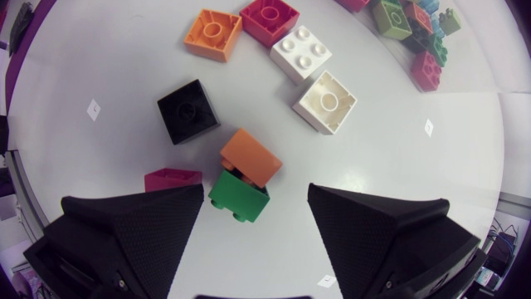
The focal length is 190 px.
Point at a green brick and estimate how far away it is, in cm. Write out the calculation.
Location: (239, 197)
Edges: (214, 185), (261, 212)
Size in the image = √((261 - 214)² + (212 - 185)²) = 54 px
Physical size ≈ 3.1 cm
Distance = focal length × physical size / size in the image = 190 × 3.1 / 54 = 10.9 cm
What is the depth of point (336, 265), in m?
0.07
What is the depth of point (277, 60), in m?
0.13
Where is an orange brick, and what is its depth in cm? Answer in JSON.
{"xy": [251, 158], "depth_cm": 10.6}
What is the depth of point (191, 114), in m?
0.12
